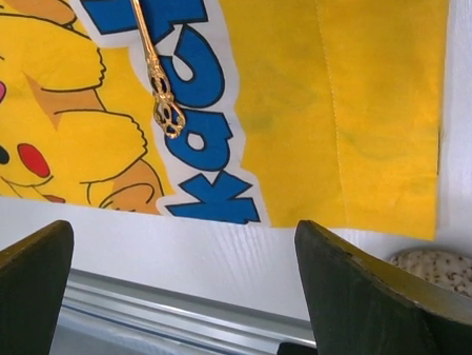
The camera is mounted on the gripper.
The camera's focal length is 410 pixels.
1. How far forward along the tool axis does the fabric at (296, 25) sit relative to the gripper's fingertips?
about 76 mm
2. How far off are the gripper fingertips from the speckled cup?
about 153 mm
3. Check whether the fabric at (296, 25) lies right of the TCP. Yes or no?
yes
